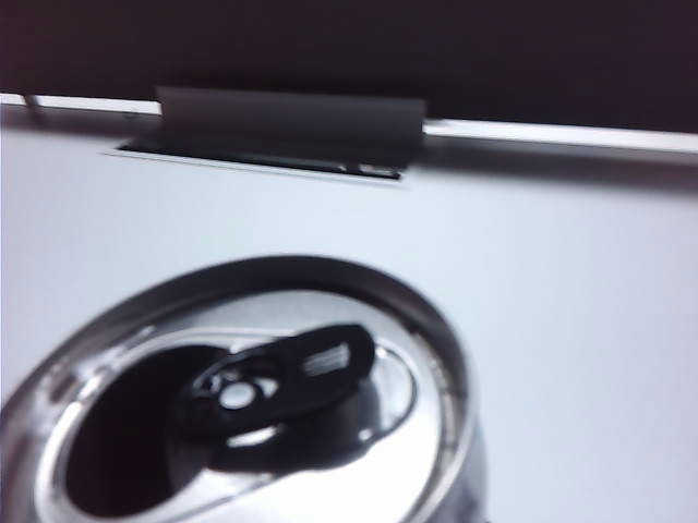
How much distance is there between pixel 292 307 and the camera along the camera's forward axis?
0.325 meters

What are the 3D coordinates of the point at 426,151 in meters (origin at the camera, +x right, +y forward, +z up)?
(0.079, 0.545, 0.119)

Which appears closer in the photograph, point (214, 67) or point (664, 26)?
point (664, 26)

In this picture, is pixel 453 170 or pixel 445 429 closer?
pixel 445 429

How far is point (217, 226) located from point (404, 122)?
236 millimetres

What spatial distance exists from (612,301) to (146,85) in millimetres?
638

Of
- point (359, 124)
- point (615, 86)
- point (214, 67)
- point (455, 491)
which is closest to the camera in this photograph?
point (455, 491)

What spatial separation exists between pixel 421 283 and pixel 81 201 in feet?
1.178

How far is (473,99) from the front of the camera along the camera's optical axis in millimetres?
524

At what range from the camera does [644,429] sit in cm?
23.0

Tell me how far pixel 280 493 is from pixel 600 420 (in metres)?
0.152

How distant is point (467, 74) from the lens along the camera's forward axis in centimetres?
51.2

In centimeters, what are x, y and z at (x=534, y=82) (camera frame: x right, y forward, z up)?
(17.7, 49.2, 17.6)

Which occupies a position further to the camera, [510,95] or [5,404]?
[510,95]

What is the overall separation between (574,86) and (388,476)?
1.380 feet

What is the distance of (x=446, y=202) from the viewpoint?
43.9 cm

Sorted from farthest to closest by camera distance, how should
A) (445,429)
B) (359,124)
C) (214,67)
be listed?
(214,67), (359,124), (445,429)

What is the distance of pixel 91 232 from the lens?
0.433 m

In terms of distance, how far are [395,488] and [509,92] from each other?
0.421m

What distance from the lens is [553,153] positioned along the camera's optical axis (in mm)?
519

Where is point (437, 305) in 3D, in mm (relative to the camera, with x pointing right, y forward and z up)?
(52, 313, -29)

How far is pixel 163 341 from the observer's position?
12.09 inches

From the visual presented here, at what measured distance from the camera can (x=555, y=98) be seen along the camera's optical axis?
1.620 feet
